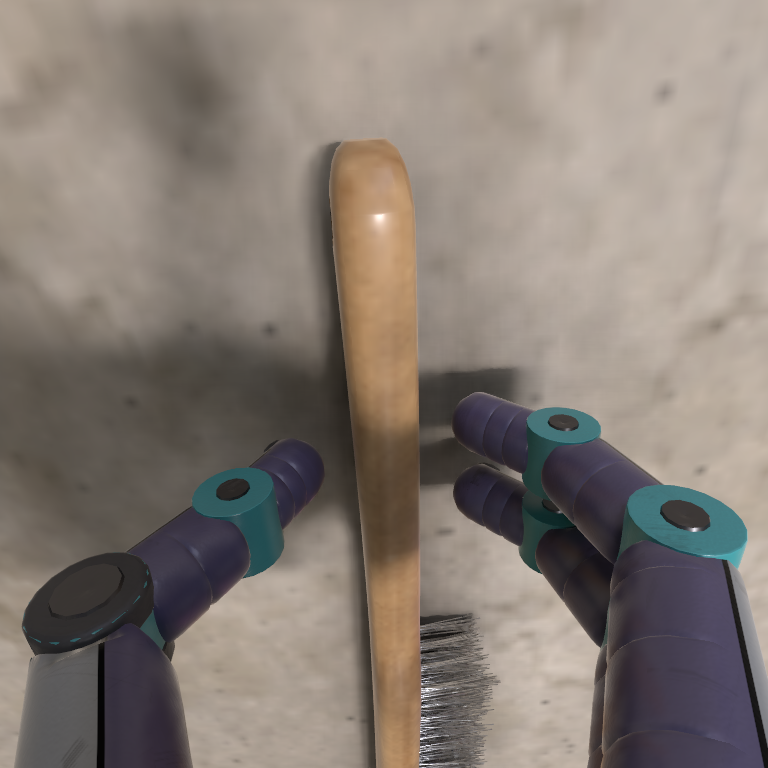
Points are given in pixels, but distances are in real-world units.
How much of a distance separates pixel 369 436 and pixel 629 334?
0.067 m

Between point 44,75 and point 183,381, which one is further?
point 183,381

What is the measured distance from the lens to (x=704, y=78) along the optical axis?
3.56 inches

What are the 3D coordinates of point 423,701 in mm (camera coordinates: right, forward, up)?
(12, 153, -98)

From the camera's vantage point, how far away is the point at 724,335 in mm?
116

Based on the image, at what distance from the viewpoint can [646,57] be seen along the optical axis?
3.49 inches

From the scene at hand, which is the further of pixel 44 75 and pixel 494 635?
pixel 494 635

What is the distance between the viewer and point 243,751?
212mm

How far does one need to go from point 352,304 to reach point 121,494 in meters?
0.099

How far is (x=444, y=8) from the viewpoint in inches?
3.34

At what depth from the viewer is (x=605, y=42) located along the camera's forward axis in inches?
3.45

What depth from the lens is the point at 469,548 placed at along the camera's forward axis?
0.496ft

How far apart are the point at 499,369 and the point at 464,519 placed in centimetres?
5.0

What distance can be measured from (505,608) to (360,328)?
12.5 centimetres

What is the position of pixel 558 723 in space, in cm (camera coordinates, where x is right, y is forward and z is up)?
(7.1, 20.3, -13.9)

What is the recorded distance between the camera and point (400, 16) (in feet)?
0.280

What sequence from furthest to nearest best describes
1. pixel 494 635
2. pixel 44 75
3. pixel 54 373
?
pixel 494 635 → pixel 54 373 → pixel 44 75

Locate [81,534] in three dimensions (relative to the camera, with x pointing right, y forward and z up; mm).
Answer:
(-90, 147, -45)

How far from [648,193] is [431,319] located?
0.166 ft

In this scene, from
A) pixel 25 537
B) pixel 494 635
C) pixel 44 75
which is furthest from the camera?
pixel 494 635

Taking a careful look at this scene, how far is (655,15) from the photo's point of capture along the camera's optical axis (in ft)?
0.281

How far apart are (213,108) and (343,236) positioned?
4.1 centimetres

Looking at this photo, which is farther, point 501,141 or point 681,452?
point 681,452
